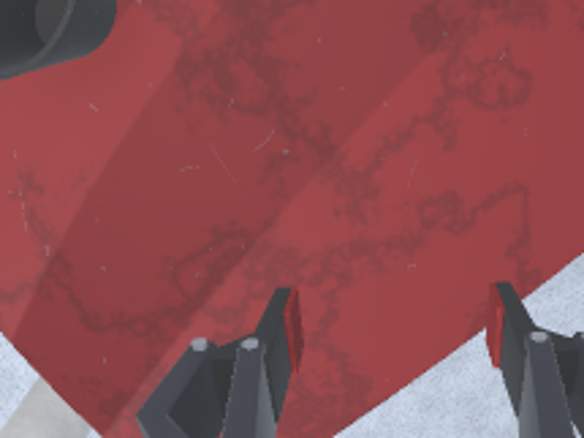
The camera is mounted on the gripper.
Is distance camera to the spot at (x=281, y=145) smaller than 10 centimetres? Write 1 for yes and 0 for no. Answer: 0
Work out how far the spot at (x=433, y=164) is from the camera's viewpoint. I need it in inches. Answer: about 12.2 inches
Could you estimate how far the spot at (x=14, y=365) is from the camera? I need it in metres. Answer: about 1.075 metres
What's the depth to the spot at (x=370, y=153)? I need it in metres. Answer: about 0.308 metres
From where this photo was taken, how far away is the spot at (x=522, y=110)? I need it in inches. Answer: about 11.9 inches
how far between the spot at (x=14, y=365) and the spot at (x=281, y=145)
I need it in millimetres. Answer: about 1031 millimetres
